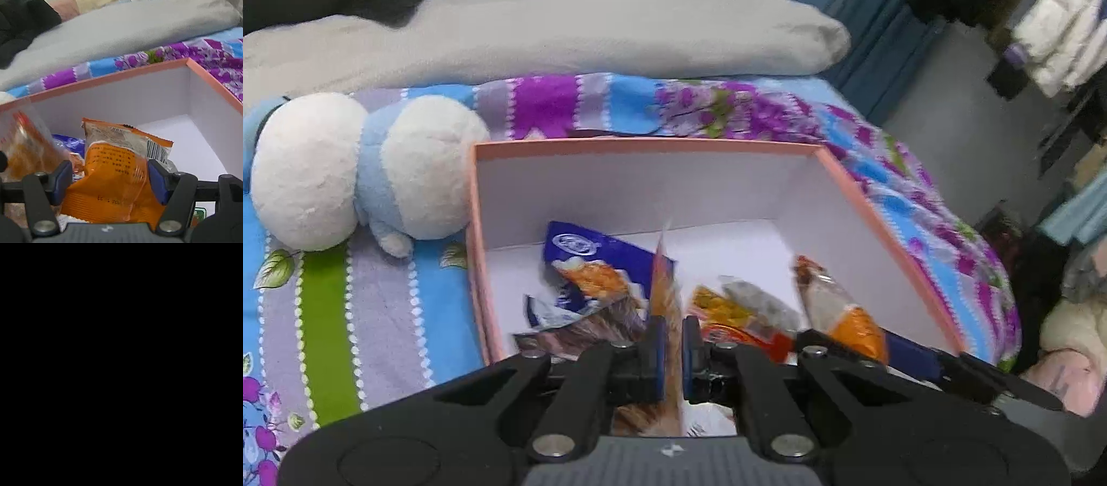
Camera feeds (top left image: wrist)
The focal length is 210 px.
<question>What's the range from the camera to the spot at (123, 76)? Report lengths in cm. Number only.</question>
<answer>33.0</answer>
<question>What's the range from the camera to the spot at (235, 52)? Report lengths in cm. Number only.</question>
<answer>51.1</answer>
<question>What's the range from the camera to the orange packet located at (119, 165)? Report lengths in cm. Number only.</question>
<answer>13.0</answer>
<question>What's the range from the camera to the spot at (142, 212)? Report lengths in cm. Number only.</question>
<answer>12.6</answer>
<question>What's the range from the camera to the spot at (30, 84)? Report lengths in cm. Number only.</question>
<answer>47.4</answer>
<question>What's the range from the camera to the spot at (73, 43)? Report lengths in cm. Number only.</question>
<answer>60.1</answer>
